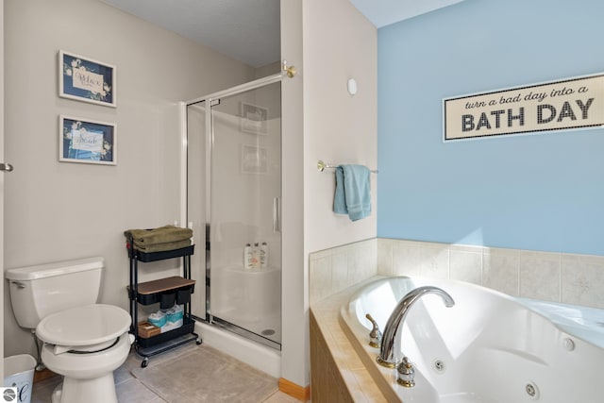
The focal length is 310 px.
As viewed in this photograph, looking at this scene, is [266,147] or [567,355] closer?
[567,355]

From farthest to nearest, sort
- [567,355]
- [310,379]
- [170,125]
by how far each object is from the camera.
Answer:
[170,125]
[310,379]
[567,355]

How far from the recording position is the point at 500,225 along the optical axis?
2.01 m

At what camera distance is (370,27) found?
2.41m

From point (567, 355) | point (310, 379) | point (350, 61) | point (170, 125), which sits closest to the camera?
point (567, 355)

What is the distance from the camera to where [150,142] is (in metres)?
2.50

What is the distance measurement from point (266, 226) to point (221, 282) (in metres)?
0.67

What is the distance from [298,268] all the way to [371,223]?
0.87m

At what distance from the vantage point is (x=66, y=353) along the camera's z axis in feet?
5.06

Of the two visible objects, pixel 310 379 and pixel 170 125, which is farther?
pixel 170 125

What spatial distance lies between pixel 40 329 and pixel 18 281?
1.24 ft

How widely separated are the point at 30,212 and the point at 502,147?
2.95 meters

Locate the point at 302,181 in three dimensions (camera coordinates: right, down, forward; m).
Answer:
(0.00, -0.11, 1.79)

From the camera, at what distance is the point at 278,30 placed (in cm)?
261

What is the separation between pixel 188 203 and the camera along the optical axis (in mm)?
2697

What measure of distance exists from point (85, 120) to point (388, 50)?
225 cm

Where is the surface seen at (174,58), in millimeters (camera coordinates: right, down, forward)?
(-1076, -1199, 2648)

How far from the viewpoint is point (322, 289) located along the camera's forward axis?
6.26ft

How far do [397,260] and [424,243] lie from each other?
0.79 ft

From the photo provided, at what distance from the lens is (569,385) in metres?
1.37

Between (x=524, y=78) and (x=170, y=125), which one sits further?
(x=170, y=125)

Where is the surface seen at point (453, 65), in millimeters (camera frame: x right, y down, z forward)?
(1042, -935, 2166)

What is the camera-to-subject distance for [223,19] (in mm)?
2438
